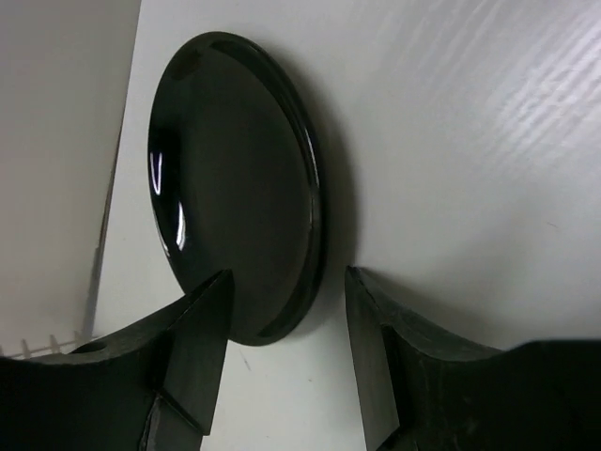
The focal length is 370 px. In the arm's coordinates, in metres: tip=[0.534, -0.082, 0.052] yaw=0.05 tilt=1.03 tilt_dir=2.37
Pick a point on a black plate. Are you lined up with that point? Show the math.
Black plate: pixel (235, 178)
Going straight down, the gripper lands at: (304, 271)
Gap right in the image ≈ -0.052 m
Gap up in the image ≈ 0.037 m
Image right, in the arm's axes = (cos(yaw), sin(yaw)) = (cos(0.05), sin(0.05)) = (0.999, 0.050)
Image up, in the arm's axes = (-sin(yaw), cos(yaw)) = (-0.050, 0.999)
Move = gap right · image right + gap up · image up = -0.052 · (0.999, 0.050) + 0.037 · (-0.050, 0.999) = (-0.054, 0.034) m
Goal = tip + move = (0.534, -0.082) + (-0.054, 0.034) = (0.480, -0.048) m
Length of the move = √((-0.054)² + 0.034²) = 0.064 m
Lined up (within 0.02 m)? 0.064 ≥ 0.02, so no
